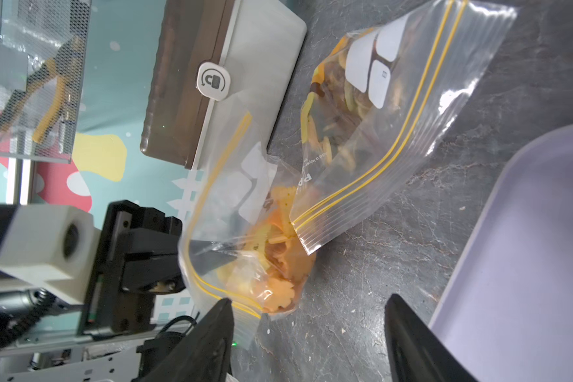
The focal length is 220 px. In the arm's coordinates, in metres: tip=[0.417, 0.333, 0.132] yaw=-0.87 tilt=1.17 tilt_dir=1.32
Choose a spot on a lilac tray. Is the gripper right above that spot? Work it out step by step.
Lilac tray: pixel (528, 321)
Going straight down, the gripper lands at: (435, 304)
Gap right in the image ~ 0.047 m
Gap up in the image ~ -0.005 m
Image right, in the arm's axes = (cos(yaw), sin(yaw)) = (cos(-0.87), sin(-0.87)) = (0.645, -0.764)
Image up, in the arm's axes = (-sin(yaw), cos(yaw)) = (0.764, 0.645)
Move = gap right * image right + gap up * image up = 0.047 * (0.645, -0.764) + (-0.005) * (0.764, 0.645) = (0.026, -0.039) m
Goal = tip + move = (0.417, 0.333) + (0.026, -0.039) = (0.443, 0.294) m
Length of the move = sqrt(0.026**2 + (-0.039)**2) = 0.047 m
Lined up (within 0.02 m)? 0.047 >= 0.02, so no
